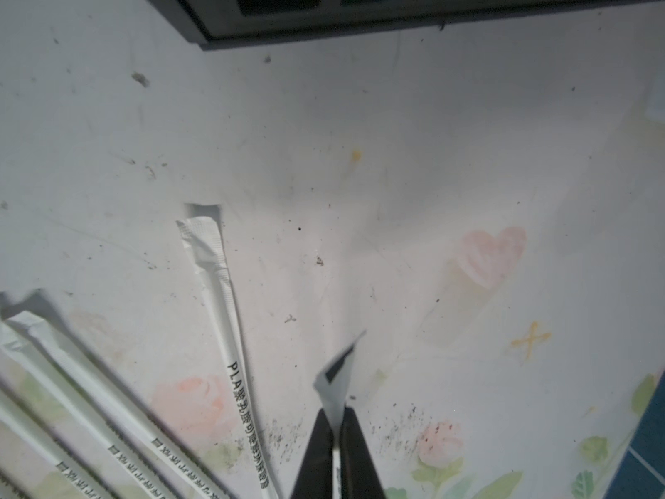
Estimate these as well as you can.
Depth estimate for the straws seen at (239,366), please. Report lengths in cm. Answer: The depth is 14.2 cm.
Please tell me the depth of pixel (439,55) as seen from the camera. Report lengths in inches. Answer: It's about 4.4 in away.
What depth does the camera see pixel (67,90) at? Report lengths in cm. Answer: It's about 9.8 cm away.
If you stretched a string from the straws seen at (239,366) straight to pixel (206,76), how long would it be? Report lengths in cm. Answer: About 12.1 cm apart.
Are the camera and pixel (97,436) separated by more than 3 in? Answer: yep
